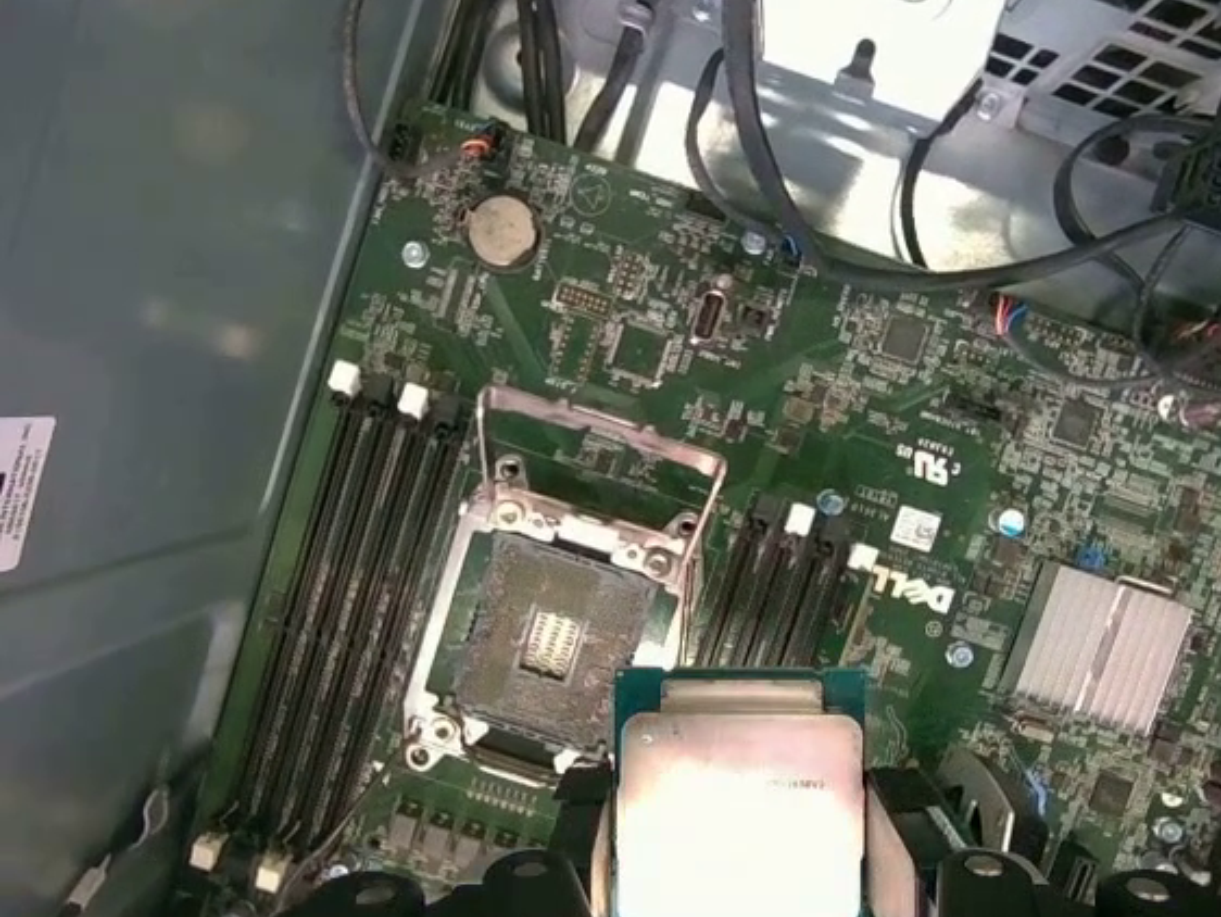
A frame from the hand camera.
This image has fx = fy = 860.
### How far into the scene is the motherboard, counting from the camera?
263 mm

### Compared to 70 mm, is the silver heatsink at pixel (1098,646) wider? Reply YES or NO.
NO

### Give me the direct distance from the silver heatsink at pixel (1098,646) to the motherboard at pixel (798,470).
104 mm

